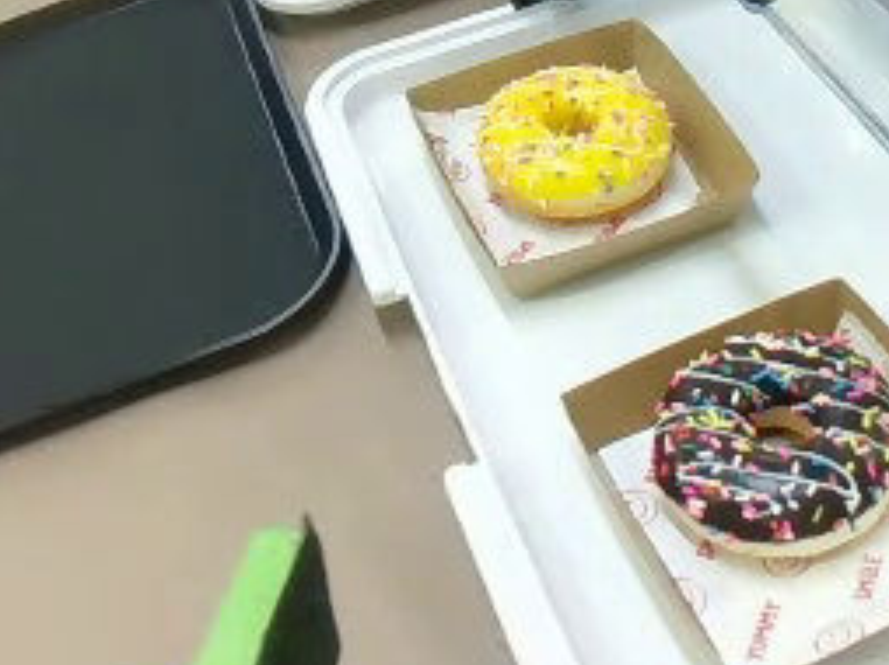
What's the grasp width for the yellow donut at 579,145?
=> 8.9cm.
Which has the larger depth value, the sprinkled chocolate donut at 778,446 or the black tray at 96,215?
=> The black tray.
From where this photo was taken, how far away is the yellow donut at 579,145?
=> 58.1cm.
